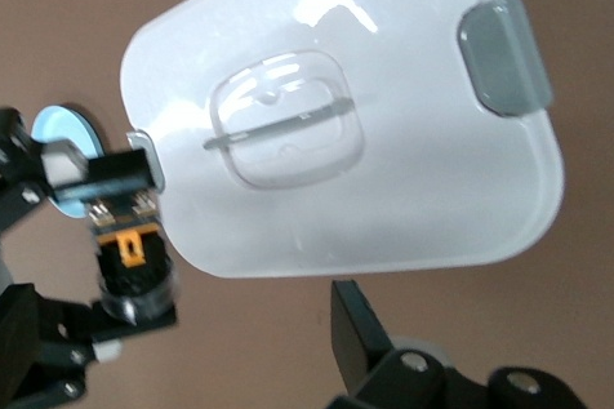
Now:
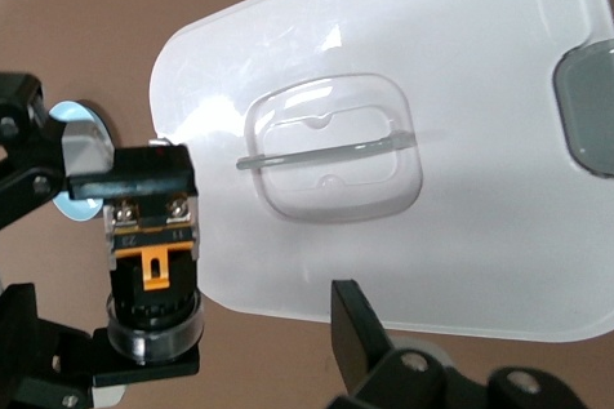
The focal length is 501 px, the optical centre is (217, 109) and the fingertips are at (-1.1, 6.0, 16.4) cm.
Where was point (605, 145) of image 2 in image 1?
[504, 88]
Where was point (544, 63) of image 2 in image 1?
[449, 25]
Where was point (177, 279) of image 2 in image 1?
[150, 255]
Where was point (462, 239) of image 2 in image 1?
[402, 186]
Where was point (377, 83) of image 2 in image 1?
[316, 58]
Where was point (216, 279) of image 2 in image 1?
[200, 251]
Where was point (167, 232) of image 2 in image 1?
[136, 219]
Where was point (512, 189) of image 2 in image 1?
[437, 136]
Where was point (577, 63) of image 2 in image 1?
[474, 22]
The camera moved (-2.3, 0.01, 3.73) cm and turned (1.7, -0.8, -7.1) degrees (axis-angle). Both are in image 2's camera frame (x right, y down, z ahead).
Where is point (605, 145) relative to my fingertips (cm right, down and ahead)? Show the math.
Match in image 1: (504, 88)
Lens distortion: small
With the camera's turn undone = (504, 88) rotated by (-1.7, 0.8, 7.1) degrees = (513, 139)
Parallax in x = 513 − 605 = -92 px
Pixels from centre = 513 − 217 = 296 px
Depth = (focal length × move right − pixels from centre × move ahead) / parallax = (501 × (-2.3) − 296 × 3.73) / (-92) = (-1152.3 − 1104.08) / (-92) = -2256.38 / (-92) = 24.5 cm
Right of the camera ≈ 19.3 cm
Down from the camera ≈ 1.8 cm
From the fingertips = (right, down, depth) − fingertips = (19.3, 1.8, 24.5) − (-1.1, 6.0, 16.4) = (20.4, -4.2, 8.1) cm
If I closed now, would that point be between the fingertips? no
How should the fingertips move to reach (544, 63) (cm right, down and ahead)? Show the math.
Match in image 1: (449, 25)
Lens distortion: small
With the camera's turn undone = (449, 25) rotated by (-1.7, 0.8, 7.1) degrees = (464, 69)
Parallax in x = 464 − 544 = -80 px
Pixels from centre = 464 − 217 = 247 px
Depth = (focal length × move right − pixels from centre × move ahead) / parallax = (501 × (-2.3) − 247 × 3.73) / (-80) = (-1152.3 − 921.31) / (-80) = -2073.61 / (-80) = 25.9 cm
Right of the camera ≈ 17.2 cm
Down from the camera ≈ -2.4 cm
From the fingertips = (right, down, depth) − fingertips = (17.2, -2.4, 25.9) − (-1.1, 6.0, 16.4) = (18.3, -8.4, 9.5) cm
If I closed now, would that point be between the fingertips? no
